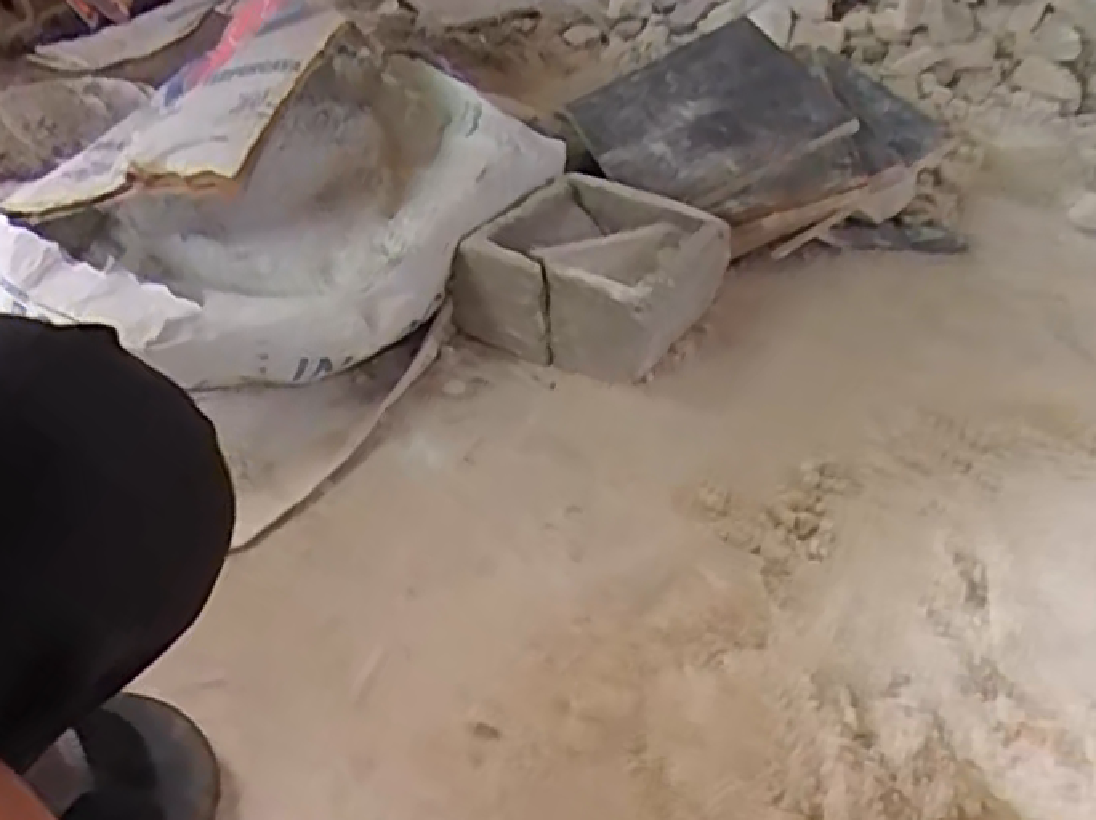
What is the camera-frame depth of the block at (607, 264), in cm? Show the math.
Edge pixels: (461, 242), (704, 312)
Actual span parallel to the image plane ≈ 24.9 cm
Apparent span = √((704 - 461)² + (312 - 242)²) = 253 px
Focal length ≈ 960 px
Depth = focal length × actual span / apparent span = 960 × 24.9 / 253 = 94.5 cm
